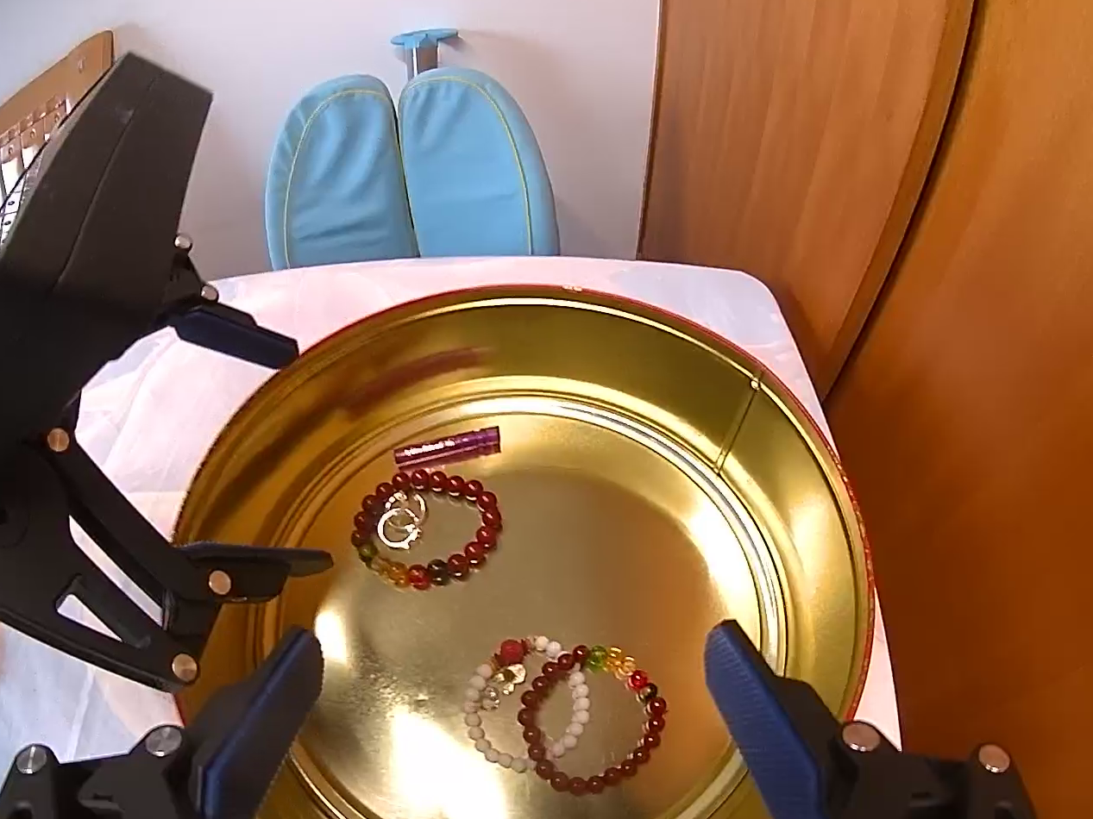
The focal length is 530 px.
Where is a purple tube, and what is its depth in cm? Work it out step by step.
Position in the image: (475, 443)
Edge pixels: (395, 461), (500, 438)
Apparent span = √((500 - 395)² + (461 - 438)²) = 107 px
Actual span ≈ 5.8 cm
Distance from the camera = focal length × actual span / apparent span = 530 × 5.8 / 107 = 28.7 cm
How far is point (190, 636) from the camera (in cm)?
12.0
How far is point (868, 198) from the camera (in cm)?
26.1
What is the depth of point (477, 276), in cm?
39.2
